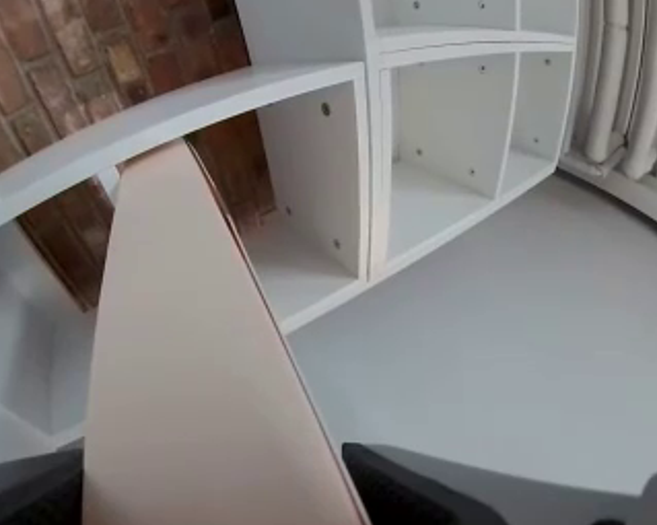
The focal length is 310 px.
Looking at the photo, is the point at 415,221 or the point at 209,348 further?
the point at 415,221

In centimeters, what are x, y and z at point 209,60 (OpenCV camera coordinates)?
(-17.2, -33.7, 44.3)

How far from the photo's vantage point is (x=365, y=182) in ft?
1.162

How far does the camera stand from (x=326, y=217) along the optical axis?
0.438m

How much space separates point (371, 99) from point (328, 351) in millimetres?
566

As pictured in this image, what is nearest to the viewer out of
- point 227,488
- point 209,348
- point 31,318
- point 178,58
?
point 227,488

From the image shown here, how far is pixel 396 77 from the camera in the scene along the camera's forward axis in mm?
610

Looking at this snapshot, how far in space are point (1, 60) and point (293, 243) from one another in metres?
0.522

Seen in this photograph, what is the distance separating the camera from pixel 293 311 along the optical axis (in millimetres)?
396

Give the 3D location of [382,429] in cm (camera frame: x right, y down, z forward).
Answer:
(12.2, 32.9, 59.1)

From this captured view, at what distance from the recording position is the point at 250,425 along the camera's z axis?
78 millimetres

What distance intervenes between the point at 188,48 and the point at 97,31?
0.140 m

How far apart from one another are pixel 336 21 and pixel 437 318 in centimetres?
69.7

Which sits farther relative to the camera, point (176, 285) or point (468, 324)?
point (468, 324)

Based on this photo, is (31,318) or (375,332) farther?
(375,332)

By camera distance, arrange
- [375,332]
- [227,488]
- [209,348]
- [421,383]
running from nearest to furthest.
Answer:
[227,488] < [209,348] < [421,383] < [375,332]

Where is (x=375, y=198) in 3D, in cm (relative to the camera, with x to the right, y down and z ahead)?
(5.6, -7.4, 37.4)

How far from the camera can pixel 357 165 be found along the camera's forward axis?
13.35 inches

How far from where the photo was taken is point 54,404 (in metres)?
0.272

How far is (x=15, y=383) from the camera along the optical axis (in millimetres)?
222

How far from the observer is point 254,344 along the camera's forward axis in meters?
0.097

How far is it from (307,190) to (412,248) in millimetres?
176

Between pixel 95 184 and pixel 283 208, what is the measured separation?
1.063 ft
